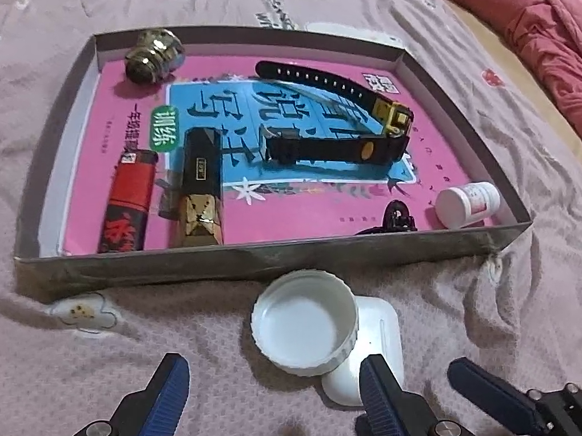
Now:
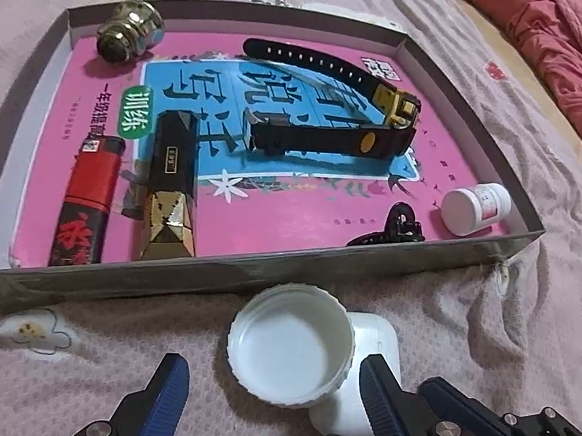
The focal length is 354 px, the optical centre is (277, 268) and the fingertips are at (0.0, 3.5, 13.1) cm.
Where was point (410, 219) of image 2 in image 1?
[404, 214]
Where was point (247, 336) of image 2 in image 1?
[268, 314]
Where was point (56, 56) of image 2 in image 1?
[87, 79]
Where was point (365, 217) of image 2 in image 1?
[367, 215]
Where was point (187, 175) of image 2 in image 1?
[214, 181]
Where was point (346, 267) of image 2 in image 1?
[350, 255]
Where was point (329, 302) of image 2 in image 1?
[337, 284]
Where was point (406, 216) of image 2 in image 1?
[400, 211]
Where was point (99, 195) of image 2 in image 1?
[139, 199]
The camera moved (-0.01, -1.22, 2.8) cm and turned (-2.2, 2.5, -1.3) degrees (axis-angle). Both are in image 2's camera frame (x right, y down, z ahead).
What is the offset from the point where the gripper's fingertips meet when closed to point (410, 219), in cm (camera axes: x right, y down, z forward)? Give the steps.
Match in image 1: (404, 214)
Lens distortion: small
Corrected for the turn = (404, 214) rotated by (2.2, -2.5, 1.3) degrees = (389, 204)
Shift in x = 389 - 410 = -21 px
Pixels from centre = 389 - 277 = 112 px
Depth = (focal length * move right - pixels from centre * move ahead) / shift = (354 * (-0.01) - 112 * 2.8) / (-21) = (-3.54 - 313.6) / (-21) = -317.14 / (-21) = 15.1 cm
Right of the camera ~ 6.0 cm
Down from the camera ~ -2.2 cm
From the fingertips = (right, down, depth) - fingertips = (6.0, -2.2, 15.1) - (0.0, 3.5, 13.1) = (6.0, -5.7, 2.0) cm
If I closed now, would that point be between the fingertips? no
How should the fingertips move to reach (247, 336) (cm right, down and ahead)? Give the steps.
Match in image 1: (268, 314)
Lens distortion: small
Corrected for the turn = (268, 314) rotated by (2.2, -2.5, 1.3) degrees = (252, 300)
Shift in y = 300 - 336 = -36 px
Pixels from centre = 300 - 268 = 32 px
Depth = (focal length * move down - pixels from centre * move ahead) / shift = (354 * (-1.22) - 32 * 2.8) / (-36) = (-431.88 - 89.6) / (-36) = -521.48 / (-36) = 14.5 cm
Right of the camera = (x - centre x) * depth / focal length = (247 - 277) * 14.5 / 354 = -1.2 cm
Down from the camera = (y - centre y) * depth / focal length = (336 - 268) * 14.5 / 354 = 2.8 cm
From the fingertips = (right, down, depth) - fingertips = (-1.2, 2.8, 14.5) - (0.0, 3.5, 13.1) = (-1.2, -0.7, 1.4) cm
If I closed now, would that point be between the fingertips? no
